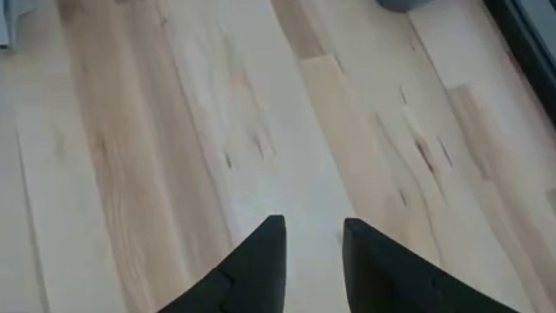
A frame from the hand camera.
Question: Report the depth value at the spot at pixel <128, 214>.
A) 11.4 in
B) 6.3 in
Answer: A

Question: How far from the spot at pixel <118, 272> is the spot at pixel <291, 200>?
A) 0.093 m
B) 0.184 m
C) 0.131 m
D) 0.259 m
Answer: C

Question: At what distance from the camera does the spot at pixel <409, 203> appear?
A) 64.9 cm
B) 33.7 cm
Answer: B

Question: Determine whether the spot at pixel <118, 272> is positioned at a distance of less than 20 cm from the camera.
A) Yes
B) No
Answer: B

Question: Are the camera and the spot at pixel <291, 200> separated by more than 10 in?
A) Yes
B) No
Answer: A

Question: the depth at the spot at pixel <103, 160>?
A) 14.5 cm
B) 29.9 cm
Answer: B

